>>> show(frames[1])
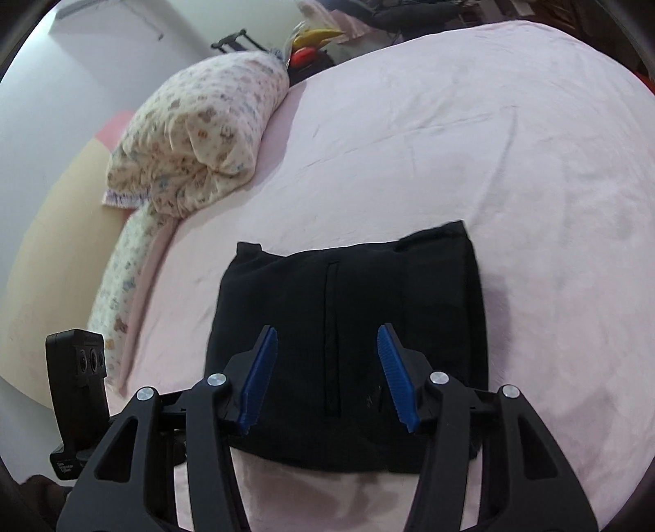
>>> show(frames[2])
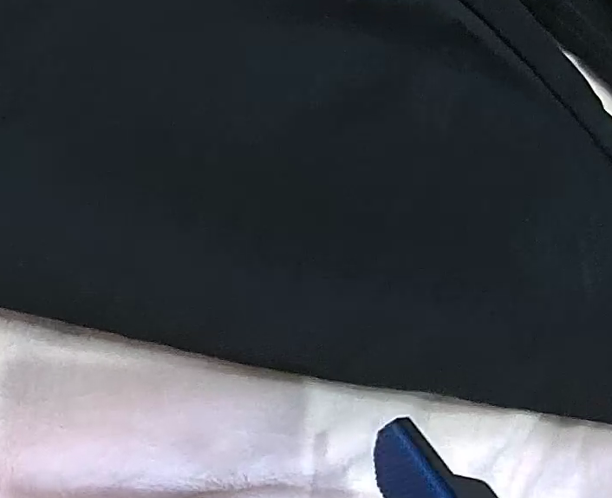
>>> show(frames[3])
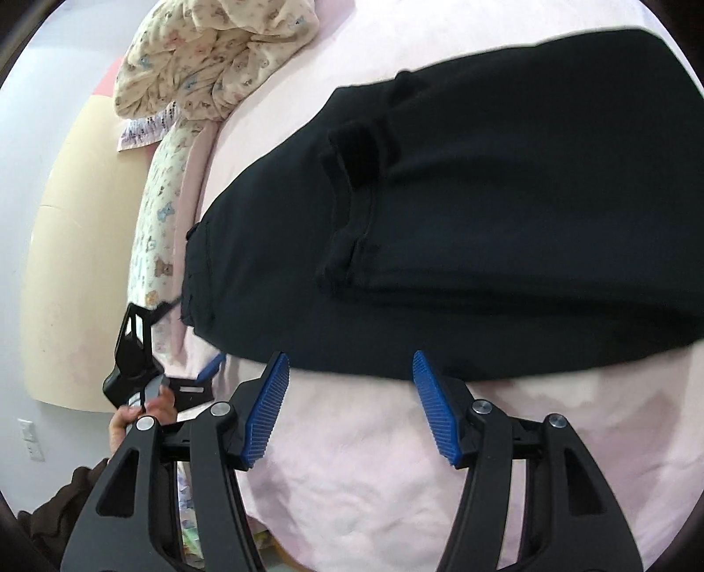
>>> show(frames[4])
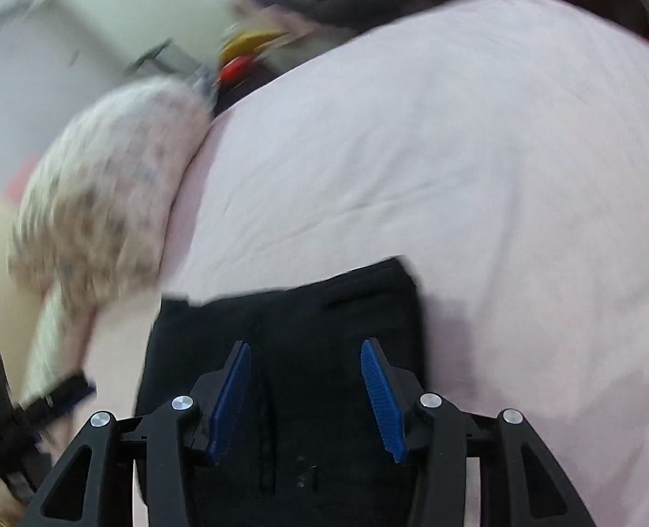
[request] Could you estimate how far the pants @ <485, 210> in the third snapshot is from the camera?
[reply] The camera is separated from the pants @ <485, 210> in the third snapshot by 13.9 cm.
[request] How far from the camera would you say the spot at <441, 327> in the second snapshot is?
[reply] The spot at <441, 327> in the second snapshot is at a depth of 17.6 cm.
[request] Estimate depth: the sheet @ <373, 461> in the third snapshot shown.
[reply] The distance between the lens and the sheet @ <373, 461> in the third snapshot shown is 17.9 cm.
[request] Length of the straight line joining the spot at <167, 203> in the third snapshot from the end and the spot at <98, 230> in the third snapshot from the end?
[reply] In the real scene, the spot at <167, 203> in the third snapshot from the end and the spot at <98, 230> in the third snapshot from the end are separated by 1.9 cm, point to point.
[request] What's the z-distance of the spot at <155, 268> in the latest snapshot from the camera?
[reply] From where the picture was taken, the spot at <155, 268> in the latest snapshot is about 45.5 cm away.
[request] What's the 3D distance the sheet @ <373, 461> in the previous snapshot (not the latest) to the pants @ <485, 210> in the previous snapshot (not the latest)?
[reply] Measured point to point, the sheet @ <373, 461> in the previous snapshot (not the latest) and the pants @ <485, 210> in the previous snapshot (not the latest) are 19.3 cm apart.
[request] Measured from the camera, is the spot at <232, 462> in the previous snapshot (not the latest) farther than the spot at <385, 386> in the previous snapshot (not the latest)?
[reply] No.
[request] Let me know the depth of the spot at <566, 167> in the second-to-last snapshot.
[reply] The camera is separated from the spot at <566, 167> in the second-to-last snapshot by 10.4 cm.
